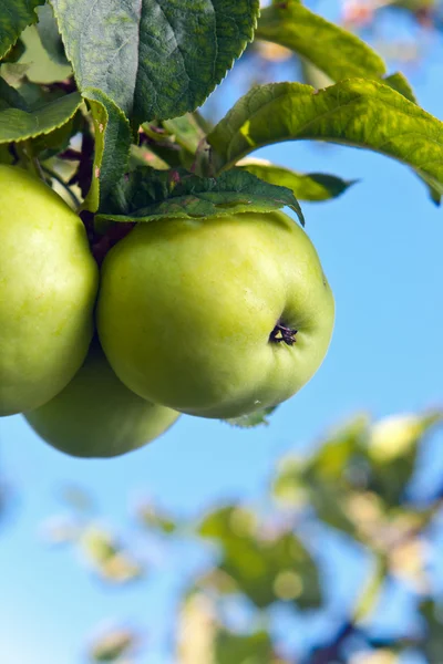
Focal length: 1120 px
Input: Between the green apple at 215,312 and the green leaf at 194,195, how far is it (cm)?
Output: 3.8 centimetres
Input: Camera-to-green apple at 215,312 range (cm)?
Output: Depth: 34.6 centimetres.
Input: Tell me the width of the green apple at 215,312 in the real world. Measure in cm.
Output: 7.4 centimetres wide.
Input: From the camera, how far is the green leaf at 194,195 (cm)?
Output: Depth: 35.3 centimetres.
